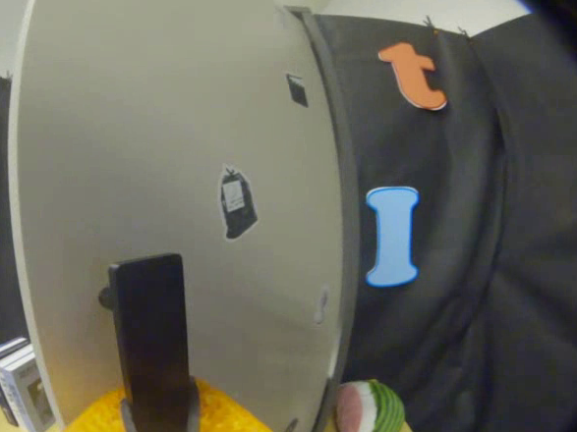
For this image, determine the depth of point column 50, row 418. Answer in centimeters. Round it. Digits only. 47
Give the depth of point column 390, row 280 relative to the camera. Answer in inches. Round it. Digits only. 32
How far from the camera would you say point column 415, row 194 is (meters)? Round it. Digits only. 0.79
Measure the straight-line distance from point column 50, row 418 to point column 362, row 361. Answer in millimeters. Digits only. 868
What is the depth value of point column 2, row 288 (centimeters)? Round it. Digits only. 68
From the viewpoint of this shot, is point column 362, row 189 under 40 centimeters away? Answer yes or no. no
